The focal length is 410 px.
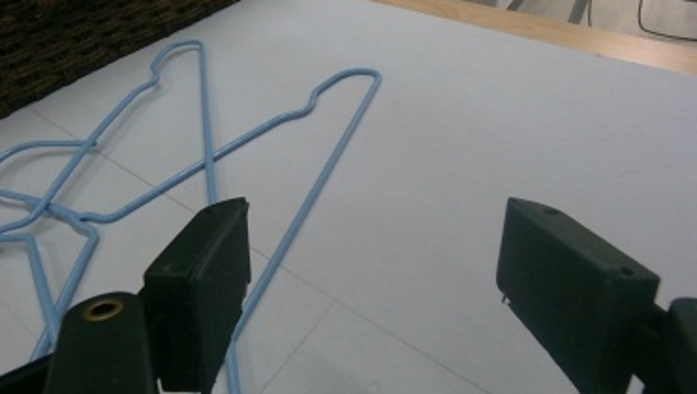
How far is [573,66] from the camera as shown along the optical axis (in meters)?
0.32

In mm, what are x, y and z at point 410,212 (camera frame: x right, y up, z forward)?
(34, -9, 224)

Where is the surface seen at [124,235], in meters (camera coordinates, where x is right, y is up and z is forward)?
(-0.121, -0.021, 0.217)

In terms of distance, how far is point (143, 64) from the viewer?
13.56 inches

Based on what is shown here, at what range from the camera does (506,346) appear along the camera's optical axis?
6.75 inches

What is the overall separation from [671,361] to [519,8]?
2.17m

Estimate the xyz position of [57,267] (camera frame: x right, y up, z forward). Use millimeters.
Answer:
(-149, -36, 203)

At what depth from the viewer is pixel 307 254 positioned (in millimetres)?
207

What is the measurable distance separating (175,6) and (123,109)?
14.4cm

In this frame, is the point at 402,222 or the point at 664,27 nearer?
the point at 402,222

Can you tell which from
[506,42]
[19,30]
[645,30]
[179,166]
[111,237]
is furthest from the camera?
[645,30]

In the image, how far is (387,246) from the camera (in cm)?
20.9

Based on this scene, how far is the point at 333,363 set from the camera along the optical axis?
0.17 meters

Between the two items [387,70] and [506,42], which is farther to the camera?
[506,42]

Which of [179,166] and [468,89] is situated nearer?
[179,166]

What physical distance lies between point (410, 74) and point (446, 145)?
88 millimetres

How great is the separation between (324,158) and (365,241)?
6.9 cm

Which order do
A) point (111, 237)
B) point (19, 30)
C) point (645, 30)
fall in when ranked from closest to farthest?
1. point (111, 237)
2. point (19, 30)
3. point (645, 30)

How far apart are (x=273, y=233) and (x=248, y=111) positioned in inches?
4.56

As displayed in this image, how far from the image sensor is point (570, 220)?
0.09 metres

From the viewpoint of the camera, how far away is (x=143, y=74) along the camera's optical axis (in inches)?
13.13

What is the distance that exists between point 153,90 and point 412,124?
0.20 m

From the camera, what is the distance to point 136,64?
1.130ft
